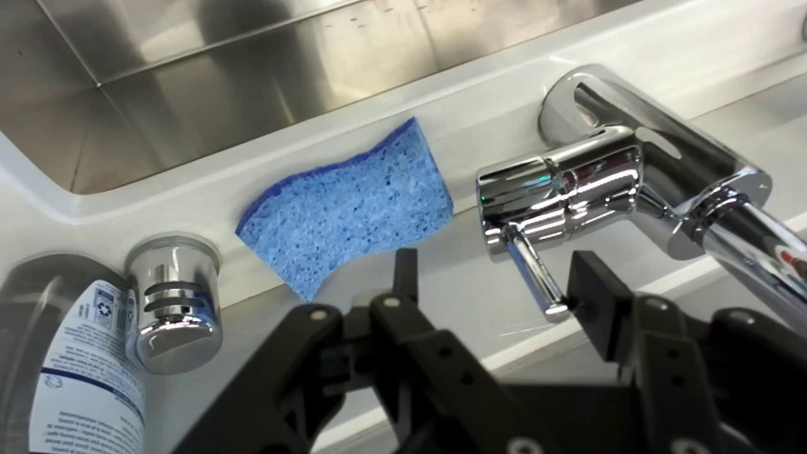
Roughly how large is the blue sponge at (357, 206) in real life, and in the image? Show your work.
Real size ~ 10.4 cm
Edges: (262, 259), (434, 164)
Apparent size = sqrt((434 - 262)**2 + (259 - 164)**2) = 196 px
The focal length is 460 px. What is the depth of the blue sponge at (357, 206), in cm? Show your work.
Depth = focal length * real size / apparent size = 460 * 10.4 / 196 = 24.4 cm
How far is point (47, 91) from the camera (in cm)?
32.4
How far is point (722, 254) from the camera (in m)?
0.20
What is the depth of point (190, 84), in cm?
34.3
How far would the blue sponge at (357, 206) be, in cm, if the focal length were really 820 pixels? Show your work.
Depth = focal length * real size / apparent size = 820 * 10.4 / 196 = 43.5 cm
